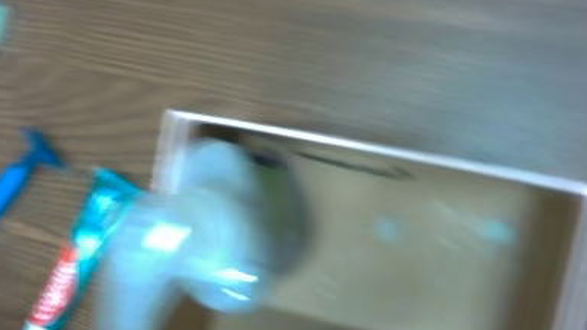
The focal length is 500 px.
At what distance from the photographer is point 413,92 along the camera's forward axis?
312mm

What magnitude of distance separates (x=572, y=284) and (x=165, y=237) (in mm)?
232

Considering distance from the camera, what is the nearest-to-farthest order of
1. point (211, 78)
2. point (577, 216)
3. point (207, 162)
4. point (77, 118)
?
point (207, 162) → point (577, 216) → point (211, 78) → point (77, 118)

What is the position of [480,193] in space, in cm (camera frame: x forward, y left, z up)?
(30.0, -11.3, -1.7)

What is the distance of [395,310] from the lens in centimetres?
30.9

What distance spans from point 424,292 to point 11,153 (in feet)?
1.058

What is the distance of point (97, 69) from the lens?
366 mm

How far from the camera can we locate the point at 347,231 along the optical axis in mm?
318

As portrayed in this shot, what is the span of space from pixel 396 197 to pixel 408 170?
19 millimetres

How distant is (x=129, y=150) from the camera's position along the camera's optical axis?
1.172 feet

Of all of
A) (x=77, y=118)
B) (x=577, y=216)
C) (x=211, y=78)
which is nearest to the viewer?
(x=577, y=216)

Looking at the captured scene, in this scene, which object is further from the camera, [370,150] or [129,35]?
[129,35]

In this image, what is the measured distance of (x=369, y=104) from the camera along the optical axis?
0.318 meters

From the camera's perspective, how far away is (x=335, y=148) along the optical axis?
0.321 meters

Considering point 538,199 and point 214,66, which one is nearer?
point 538,199

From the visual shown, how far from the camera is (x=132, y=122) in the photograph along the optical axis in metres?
0.357

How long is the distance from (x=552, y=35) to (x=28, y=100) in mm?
364

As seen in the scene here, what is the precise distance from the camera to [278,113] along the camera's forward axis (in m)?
0.332

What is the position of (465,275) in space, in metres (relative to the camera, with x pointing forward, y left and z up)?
(0.300, -0.105, -0.068)

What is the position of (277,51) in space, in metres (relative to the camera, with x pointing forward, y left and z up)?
(0.334, 0.011, 0.075)

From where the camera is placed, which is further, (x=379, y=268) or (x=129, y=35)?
(x=129, y=35)

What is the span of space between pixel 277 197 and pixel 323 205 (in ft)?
0.102

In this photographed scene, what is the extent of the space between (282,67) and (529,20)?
15.1cm
